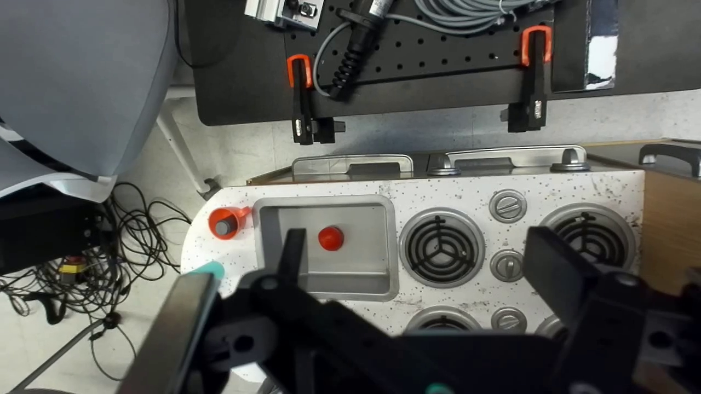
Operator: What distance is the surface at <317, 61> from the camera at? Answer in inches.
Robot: About 19.6 in from the camera.
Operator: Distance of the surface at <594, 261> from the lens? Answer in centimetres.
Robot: I'd estimate 60.6 cm.
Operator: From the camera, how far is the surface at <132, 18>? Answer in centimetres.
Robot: 74.6 cm.
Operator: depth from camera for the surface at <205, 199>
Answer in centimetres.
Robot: About 132.9 cm from the camera.
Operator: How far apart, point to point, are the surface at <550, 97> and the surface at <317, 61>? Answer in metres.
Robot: My estimate is 0.283 m.
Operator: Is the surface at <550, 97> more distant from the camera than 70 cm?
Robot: no
